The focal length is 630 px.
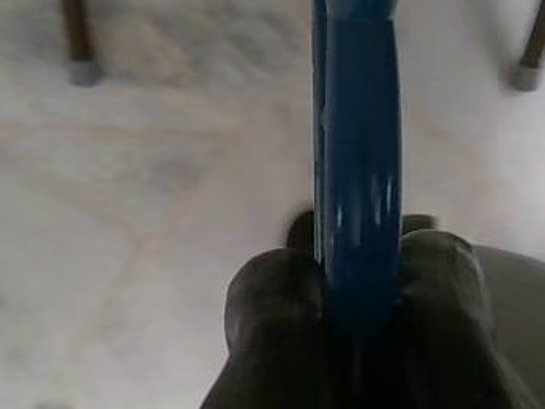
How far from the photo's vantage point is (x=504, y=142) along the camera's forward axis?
1.866 feet

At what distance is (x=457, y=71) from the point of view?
0.57m

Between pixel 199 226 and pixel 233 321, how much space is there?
49.5 centimetres

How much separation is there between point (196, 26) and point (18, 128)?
0.18m

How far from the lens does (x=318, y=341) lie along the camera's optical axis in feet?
0.23

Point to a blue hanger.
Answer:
(359, 108)

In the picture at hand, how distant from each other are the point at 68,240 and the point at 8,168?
8.4cm

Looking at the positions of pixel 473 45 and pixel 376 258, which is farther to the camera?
pixel 473 45

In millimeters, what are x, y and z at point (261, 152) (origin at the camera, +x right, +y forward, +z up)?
(-9, 571, 46)

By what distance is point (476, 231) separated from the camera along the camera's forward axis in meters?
0.57

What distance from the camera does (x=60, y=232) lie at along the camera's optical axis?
578 millimetres

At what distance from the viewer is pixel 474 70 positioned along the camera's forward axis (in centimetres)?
56.6

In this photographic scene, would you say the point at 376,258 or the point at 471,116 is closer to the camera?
the point at 376,258

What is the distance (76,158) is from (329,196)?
532 millimetres

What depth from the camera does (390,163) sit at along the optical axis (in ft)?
0.24

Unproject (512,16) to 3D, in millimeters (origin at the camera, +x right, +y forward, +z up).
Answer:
(214, 564, 167)

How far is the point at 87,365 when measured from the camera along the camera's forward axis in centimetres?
58.1
